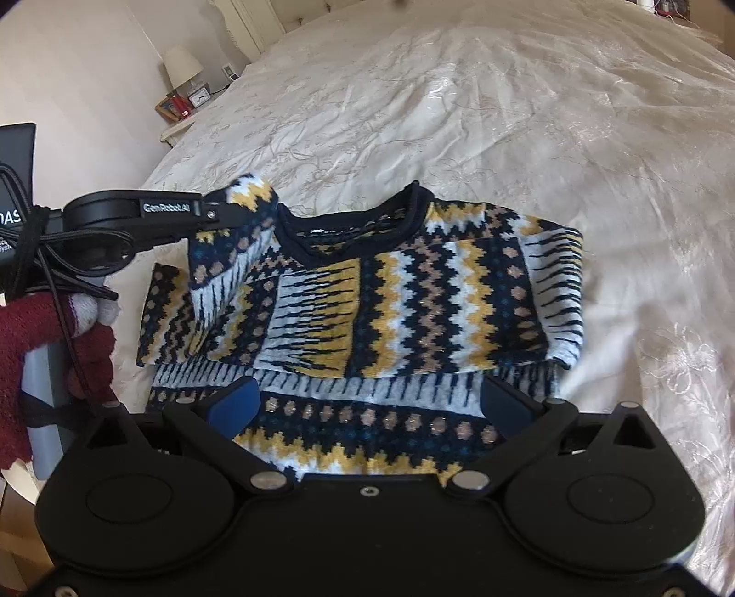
If you stretched a string from the surface at (651, 371) straight to the surface at (320, 235), how long would it be? 34.6cm
Compute the depth of the surface at (115, 500) in camera coordinates. 4.0cm
Give the depth of the surface at (302, 322) relative to the camera. 30.5cm
Please tell me the depth of the surface at (651, 371) as seen from the camera. 17.5cm
What's the z-distance of the surface at (320, 235) from the camera? 37.9cm
Please estimate how far the surface at (115, 500) lies from the surface at (302, 322). 26.5cm
Is the camera more than 20cm away from the surface at (594, 75)? Answer yes or no. yes
Depth reading at the surface at (419, 106)? 46.0cm
